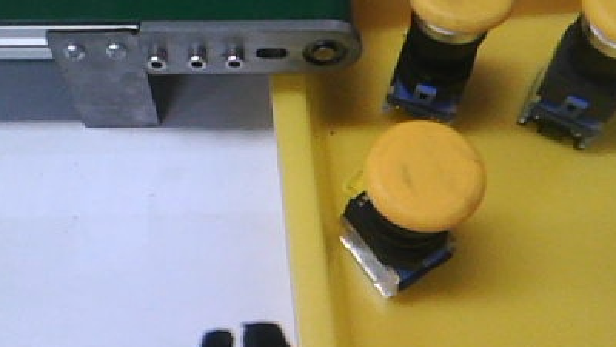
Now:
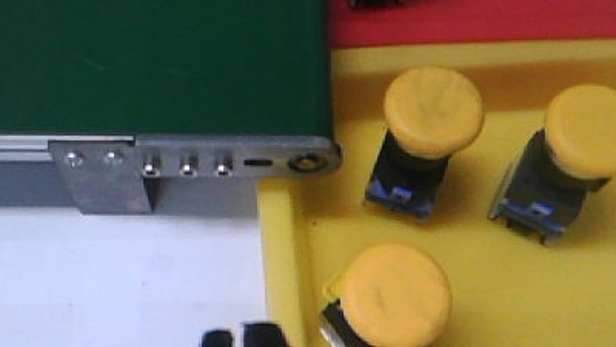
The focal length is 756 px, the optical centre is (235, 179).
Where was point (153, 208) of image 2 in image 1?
[161, 121]
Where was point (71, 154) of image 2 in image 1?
[71, 47]
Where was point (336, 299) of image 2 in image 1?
[358, 193]
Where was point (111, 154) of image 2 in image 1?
[114, 46]
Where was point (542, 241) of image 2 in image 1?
[577, 144]
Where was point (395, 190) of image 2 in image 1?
[418, 88]
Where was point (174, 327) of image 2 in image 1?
[185, 239]
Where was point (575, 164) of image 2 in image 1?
[615, 39]
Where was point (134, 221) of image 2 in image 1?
[141, 134]
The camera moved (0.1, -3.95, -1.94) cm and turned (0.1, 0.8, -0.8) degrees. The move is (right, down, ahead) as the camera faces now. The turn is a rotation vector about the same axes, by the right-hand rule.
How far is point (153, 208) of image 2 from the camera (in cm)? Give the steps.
Match in image 1: (161, 121)
Lens distortion: small
Without the rotation = (161, 121) rotated by (-0.1, -0.8, 0.8) degrees = (151, 121)
Disparity in y = 121 − 208 = -87 px
Pixels from centre = 121 − 179 = -58 px
Depth = (focal length × move down − pixels from centre × move ahead) ÷ disparity = (756 × (-3.95) − (-58) × (-1.94)) ÷ (-87) = (-2986.2 − 112.52) ÷ (-87) = -3098.72 ÷ (-87) = 35.6 cm
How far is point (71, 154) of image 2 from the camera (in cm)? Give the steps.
Match in image 1: (71, 47)
Lens distortion: small
Without the rotation = (71, 47) rotated by (-0.1, -0.8, 0.8) degrees = (62, 46)
Disparity in y = 46 − 154 = -108 px
Pixels from centre = 46 − 179 = -133 px
Depth = (focal length × move down − pixels from centre × move ahead) ÷ disparity = (756 × (-3.95) − (-133) × (-1.94)) ÷ (-108) = (-2986.2 − 258.02) ÷ (-108) = -3244.22 ÷ (-108) = 30.0 cm
